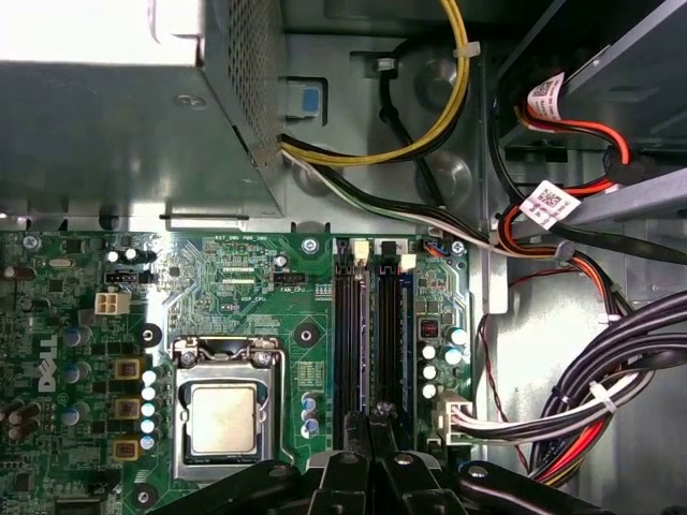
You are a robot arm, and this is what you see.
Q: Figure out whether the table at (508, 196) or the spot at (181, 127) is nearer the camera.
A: I don't see the table anywhere in the frame.
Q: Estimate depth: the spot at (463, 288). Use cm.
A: 21.3 centimetres.
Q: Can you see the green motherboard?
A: Yes.
